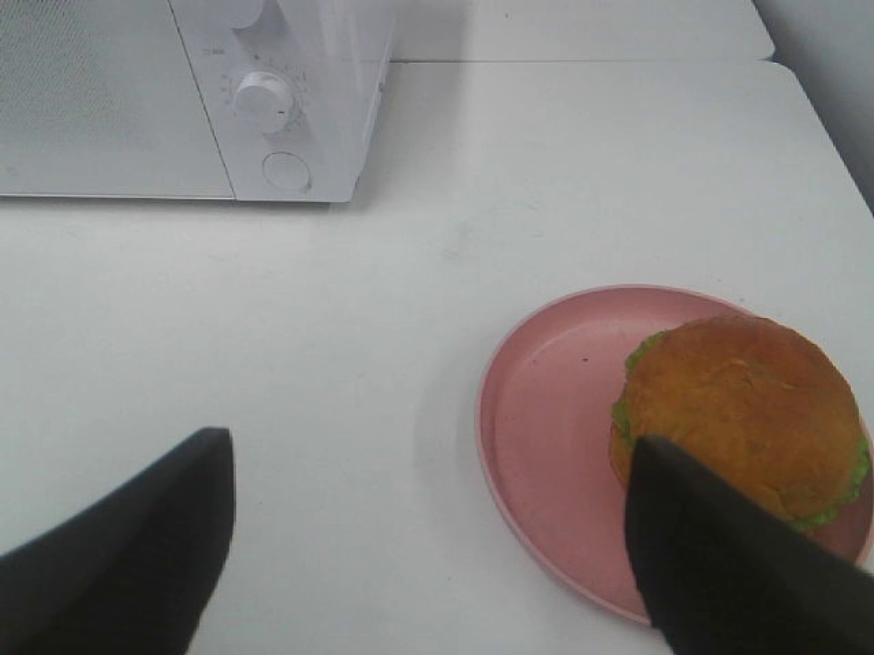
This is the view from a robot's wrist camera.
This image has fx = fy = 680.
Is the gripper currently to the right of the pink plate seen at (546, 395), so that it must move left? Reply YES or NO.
NO
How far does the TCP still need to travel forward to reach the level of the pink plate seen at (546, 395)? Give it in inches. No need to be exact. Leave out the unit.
10
